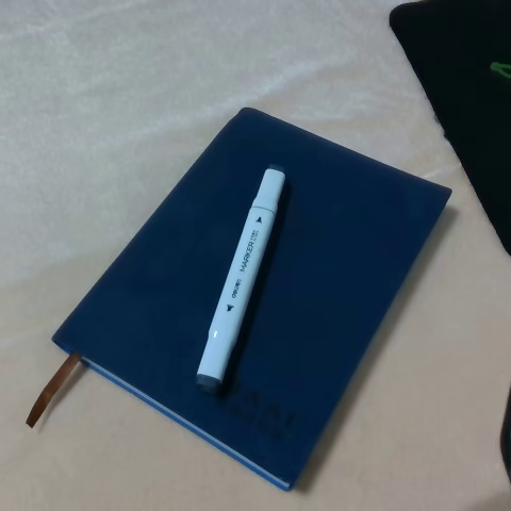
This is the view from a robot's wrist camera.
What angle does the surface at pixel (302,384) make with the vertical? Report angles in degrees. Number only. 89
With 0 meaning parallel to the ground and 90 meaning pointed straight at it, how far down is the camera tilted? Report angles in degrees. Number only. 58
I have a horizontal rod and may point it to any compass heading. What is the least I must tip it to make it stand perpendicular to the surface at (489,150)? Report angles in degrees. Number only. 85
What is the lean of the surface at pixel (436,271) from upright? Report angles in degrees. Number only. 90
